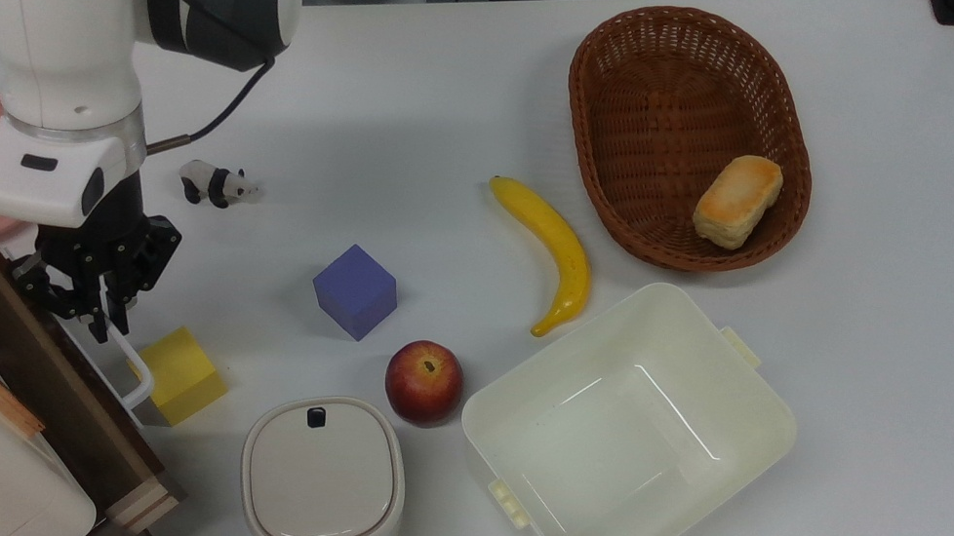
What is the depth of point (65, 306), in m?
0.677
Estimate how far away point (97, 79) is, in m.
0.534
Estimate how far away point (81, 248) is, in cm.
65.1
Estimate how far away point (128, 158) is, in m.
0.589
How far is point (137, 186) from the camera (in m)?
0.630
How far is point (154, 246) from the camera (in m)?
0.705
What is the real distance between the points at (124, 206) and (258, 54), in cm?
14.4
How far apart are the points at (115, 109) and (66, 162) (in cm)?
4.6
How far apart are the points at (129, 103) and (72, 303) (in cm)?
19.2
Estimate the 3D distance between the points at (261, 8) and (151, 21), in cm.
7.6
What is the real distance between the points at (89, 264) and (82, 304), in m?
0.053
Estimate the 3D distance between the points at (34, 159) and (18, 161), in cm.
1.0
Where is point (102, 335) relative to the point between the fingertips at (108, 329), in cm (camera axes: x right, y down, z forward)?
0.1, 0.5, -1.6
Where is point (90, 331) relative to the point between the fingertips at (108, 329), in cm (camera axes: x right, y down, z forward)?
-0.7, 0.2, -2.2
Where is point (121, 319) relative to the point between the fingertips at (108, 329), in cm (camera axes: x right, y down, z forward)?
1.6, -0.9, -1.4
